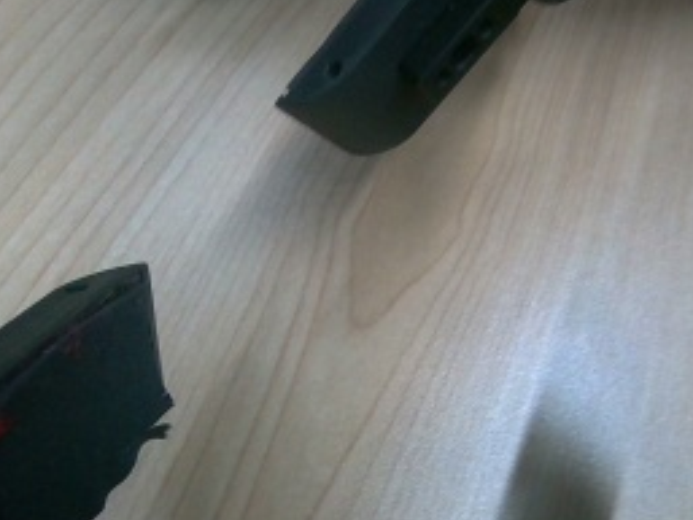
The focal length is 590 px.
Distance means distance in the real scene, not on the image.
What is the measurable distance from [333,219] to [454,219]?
0.029 meters

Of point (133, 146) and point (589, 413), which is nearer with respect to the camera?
point (589, 413)

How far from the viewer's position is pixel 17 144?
0.138 meters

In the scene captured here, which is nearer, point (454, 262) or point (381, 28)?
point (381, 28)

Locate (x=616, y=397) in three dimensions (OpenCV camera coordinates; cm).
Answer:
(5.7, 2.9, 11.9)

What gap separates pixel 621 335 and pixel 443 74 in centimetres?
7.2

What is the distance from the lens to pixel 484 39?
0.308 ft

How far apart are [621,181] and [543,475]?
0.259 ft

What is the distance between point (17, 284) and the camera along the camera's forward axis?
0.401 feet

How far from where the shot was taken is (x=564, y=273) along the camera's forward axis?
13.2 centimetres

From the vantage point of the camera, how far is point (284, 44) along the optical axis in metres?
0.159

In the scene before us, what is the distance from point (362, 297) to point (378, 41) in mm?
54

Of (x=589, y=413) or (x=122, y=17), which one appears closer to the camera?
(x=589, y=413)

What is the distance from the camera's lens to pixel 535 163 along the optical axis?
14.7cm

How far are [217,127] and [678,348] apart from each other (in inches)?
4.68

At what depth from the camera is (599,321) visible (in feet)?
0.417

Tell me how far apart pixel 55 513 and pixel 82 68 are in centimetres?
11.7

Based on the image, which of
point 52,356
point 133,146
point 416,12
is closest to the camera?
point 52,356

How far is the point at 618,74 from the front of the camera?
0.542ft

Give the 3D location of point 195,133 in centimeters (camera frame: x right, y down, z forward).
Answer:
(-3.6, -3.0, 14.3)

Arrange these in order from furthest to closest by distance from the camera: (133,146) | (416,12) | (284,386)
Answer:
1. (133,146)
2. (284,386)
3. (416,12)

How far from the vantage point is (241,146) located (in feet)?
0.467

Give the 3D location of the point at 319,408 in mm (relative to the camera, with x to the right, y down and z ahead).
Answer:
(-5, 29, 114)
